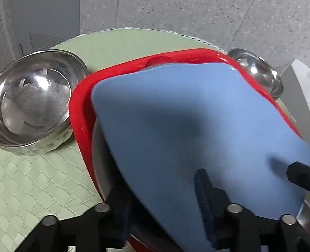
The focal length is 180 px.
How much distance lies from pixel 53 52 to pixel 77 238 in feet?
0.942

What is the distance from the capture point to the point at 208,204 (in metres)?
0.081

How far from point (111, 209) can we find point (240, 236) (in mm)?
56

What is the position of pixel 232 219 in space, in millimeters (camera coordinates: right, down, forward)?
(33, 41, 68)

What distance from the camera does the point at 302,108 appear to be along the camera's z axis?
54.9 cm

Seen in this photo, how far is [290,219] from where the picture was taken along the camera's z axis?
0.189 ft

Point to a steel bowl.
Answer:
[29,103]

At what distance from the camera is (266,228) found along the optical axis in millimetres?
61

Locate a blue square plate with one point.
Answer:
(195, 132)

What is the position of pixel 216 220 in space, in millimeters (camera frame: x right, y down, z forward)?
(26, 41, 70)

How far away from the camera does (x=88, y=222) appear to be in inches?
2.59

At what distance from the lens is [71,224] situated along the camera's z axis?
0.226ft

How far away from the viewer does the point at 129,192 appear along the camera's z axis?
0.306ft

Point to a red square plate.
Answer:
[82, 109]

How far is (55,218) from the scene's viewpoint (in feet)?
0.218
